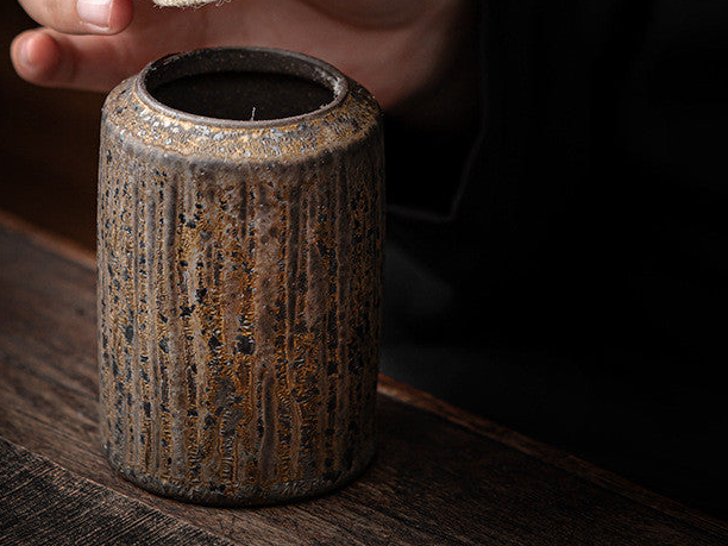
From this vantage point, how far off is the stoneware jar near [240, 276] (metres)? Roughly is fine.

about 0.53 m

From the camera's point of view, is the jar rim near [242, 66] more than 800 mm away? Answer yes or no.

no

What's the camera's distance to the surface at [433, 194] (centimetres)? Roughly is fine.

about 70 cm

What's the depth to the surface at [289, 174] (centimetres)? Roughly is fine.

about 53 cm

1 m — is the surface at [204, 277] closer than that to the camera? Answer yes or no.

yes

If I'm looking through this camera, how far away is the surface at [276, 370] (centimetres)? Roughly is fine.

about 54 cm

